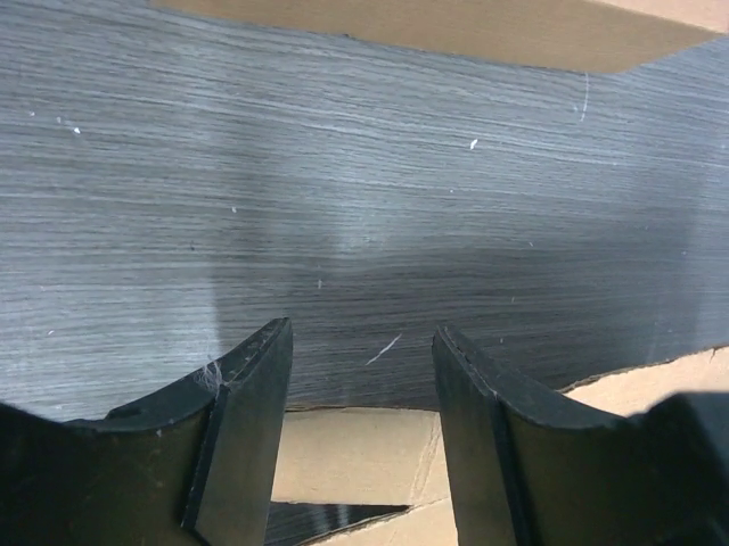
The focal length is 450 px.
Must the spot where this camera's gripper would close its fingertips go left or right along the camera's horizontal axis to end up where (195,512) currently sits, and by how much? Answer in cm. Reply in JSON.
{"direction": "left", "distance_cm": 2.4}

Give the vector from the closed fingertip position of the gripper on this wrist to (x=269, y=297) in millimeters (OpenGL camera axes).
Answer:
(-44, 6, -67)

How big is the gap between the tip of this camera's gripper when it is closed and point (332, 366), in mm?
97

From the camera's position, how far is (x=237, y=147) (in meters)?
0.195

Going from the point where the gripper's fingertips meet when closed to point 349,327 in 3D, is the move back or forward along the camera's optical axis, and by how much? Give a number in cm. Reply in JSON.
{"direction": "forward", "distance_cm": 8.9}

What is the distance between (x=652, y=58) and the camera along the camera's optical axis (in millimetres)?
239

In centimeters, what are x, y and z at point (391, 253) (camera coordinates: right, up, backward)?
(1.4, 1.2, -23.7)

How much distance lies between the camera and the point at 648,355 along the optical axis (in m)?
0.350

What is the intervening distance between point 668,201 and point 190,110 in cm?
31.7

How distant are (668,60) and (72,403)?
386 millimetres

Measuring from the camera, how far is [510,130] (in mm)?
248

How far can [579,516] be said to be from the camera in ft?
0.180

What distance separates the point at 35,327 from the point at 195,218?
7.7 cm

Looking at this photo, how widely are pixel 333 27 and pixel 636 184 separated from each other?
0.750 ft

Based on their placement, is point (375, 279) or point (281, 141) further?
point (375, 279)

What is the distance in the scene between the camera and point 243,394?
92 mm

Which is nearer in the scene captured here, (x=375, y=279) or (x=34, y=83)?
(x=34, y=83)

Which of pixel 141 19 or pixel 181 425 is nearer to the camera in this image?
pixel 181 425

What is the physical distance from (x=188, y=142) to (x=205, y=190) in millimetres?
21

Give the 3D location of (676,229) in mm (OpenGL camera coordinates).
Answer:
(230, 34, -327)

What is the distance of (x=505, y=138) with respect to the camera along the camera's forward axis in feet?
0.814

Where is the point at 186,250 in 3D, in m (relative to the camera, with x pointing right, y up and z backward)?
(-0.079, 0.011, -0.197)

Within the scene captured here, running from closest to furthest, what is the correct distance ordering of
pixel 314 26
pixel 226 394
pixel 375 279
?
pixel 226 394
pixel 314 26
pixel 375 279

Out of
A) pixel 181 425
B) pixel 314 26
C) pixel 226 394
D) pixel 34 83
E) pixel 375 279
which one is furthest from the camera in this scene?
pixel 375 279

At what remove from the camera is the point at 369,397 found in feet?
0.834

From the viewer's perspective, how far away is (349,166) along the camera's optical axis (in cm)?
21.7

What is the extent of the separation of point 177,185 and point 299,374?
110mm
